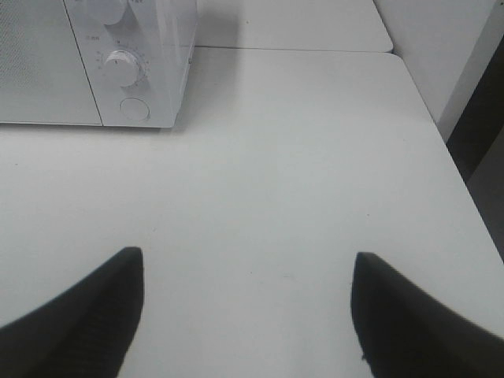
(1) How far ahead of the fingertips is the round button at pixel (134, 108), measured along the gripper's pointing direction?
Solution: 0.373m
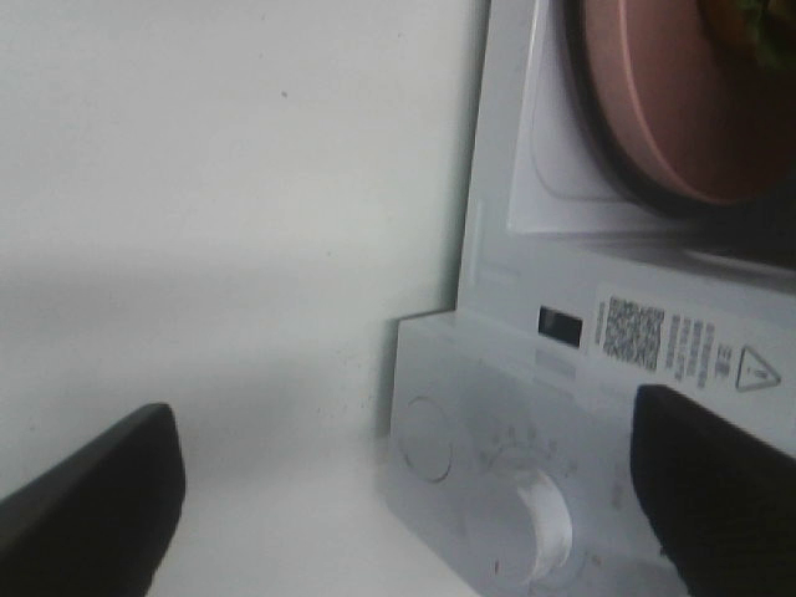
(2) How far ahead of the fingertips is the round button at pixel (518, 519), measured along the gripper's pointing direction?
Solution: 0.063m
